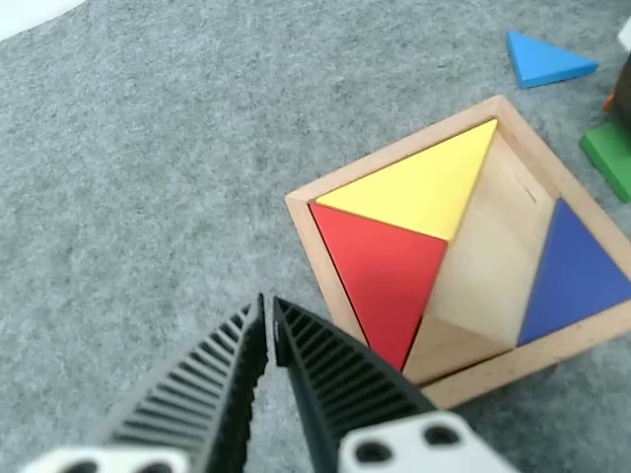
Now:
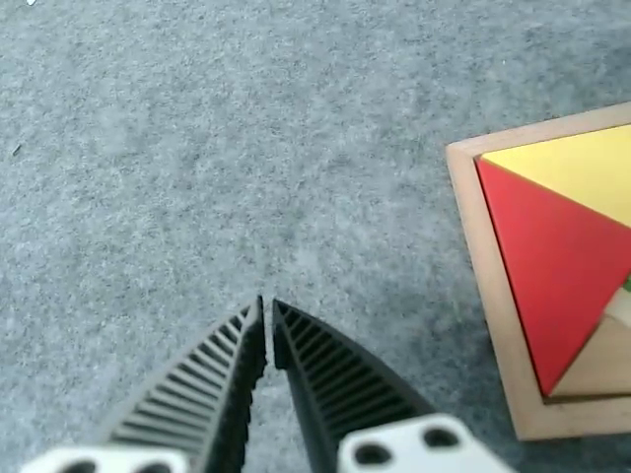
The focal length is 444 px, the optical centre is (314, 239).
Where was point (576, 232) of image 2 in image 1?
[393, 248]
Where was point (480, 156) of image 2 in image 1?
[313, 200]
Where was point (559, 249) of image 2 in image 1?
[383, 266]
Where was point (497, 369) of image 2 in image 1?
hidden
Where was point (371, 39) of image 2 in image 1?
[211, 112]
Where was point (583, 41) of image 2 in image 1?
[378, 86]
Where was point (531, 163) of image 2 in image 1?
[354, 197]
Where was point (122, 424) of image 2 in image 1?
on the gripper
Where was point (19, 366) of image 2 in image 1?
out of view
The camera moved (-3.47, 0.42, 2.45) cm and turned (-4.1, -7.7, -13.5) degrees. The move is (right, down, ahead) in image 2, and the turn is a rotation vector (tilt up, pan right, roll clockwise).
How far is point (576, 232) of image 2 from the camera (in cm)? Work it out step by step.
Same point in image 1: (393, 248)
Lens distortion: small
Without the rotation = (393, 248) rotated by (4.1, 7.7, 13.5) degrees = (455, 242)
Parallax in x = 455 - 576 = -121 px
Pixels from centre = 455 - 314 = 141 px
Depth = (focal length · move right - pixels from centre · move ahead) / parallax = (444 · (-3.47) - 141 · 2.45) / (-121) = (-1540.68 - 345.45) / (-121) = -1886.13 / (-121) = 15.6 cm
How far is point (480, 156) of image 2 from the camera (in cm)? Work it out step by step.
Same point in image 1: (313, 200)
Lens distortion: small
Without the rotation = (313, 200) rotated by (4.1, 7.7, 13.5) degrees = (386, 175)
Parallax in x = 386 - 480 = -94 px
Pixels from centre = 386 - 314 = 72 px
Depth = (focal length · move right - pixels from centre · move ahead) / parallax = (444 · (-3.47) - 72 · 2.45) / (-94) = (-1540.68 - 176.4) / (-94) = -1717.08 / (-94) = 18.3 cm
